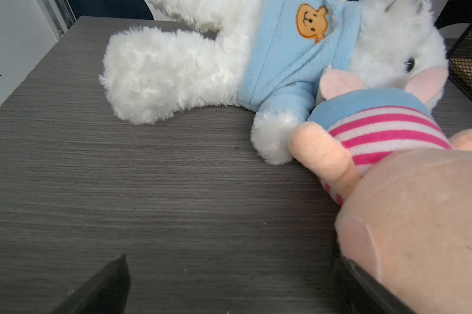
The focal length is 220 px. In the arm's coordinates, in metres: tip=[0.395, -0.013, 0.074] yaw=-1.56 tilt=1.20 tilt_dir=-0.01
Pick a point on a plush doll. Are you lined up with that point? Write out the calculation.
Plush doll: at (290, 30)
Where the gripper would land if it went straight down: (222, 299)
Error right in the image ≈ 0.048 m
Error up in the image ≈ 0.154 m
Image right, in the arm's axes = (cos(yaw), sin(yaw)) = (cos(-1.56), sin(-1.56)) = (0.011, -1.000)
Image up, in the arm's axes = (-sin(yaw), cos(yaw)) = (1.000, 0.011)
Move = error right * image right + error up * image up = 0.048 * (0.011, -1.000) + 0.154 * (1.000, 0.011) = (0.155, -0.046) m
New position = tip + move = (0.395, -0.013) + (0.155, -0.046) = (0.550, -0.059) m
Distance to move = sqrt(0.155^2 + (-0.046)^2) = 0.162 m
Lined up (within 0.02 m)? 0.162 >= 0.02, so no
